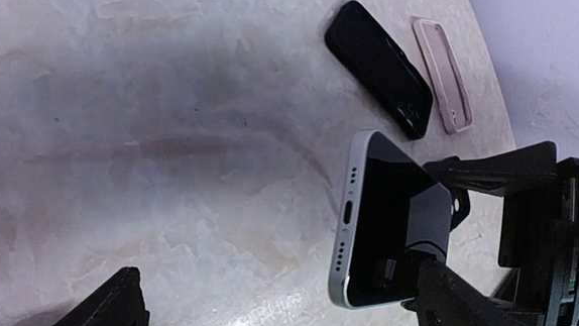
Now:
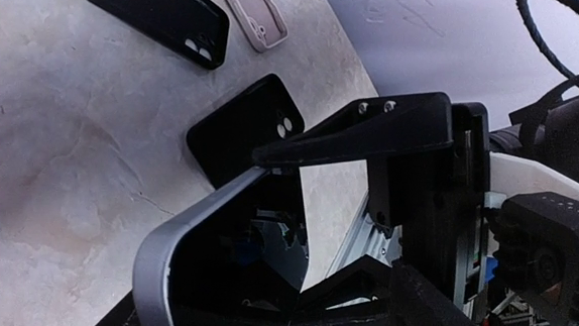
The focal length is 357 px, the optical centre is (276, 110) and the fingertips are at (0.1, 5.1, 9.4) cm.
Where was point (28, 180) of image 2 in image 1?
[253, 190]
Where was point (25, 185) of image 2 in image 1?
[249, 194]
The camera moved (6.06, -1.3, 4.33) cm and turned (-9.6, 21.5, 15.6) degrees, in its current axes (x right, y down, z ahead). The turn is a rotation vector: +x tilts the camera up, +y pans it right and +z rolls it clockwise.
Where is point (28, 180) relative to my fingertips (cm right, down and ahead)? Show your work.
In image 1: (253, 190)
Lens distortion: too large to triangulate
Depth ≈ 18.1 cm
Right of the camera ≈ -15.3 cm
Down from the camera ≈ 4.3 cm
From the fingertips = (right, down, depth) − fingertips = (-15.3, 4.3, 18.1) − (0.1, 5.1, 9.4) = (-15.4, -0.8, 8.7) cm
Between the fingers? no
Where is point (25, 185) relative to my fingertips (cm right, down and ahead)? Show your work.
In image 1: (249, 194)
Lens distortion: too large to triangulate
Depth ≈ 17.8 cm
Right of the camera ≈ -15.4 cm
Down from the camera ≈ 4.6 cm
From the fingertips = (right, down, depth) − fingertips = (-15.4, 4.6, 17.8) − (0.1, 5.1, 9.4) = (-15.5, -0.5, 8.4) cm
Between the fingers? no
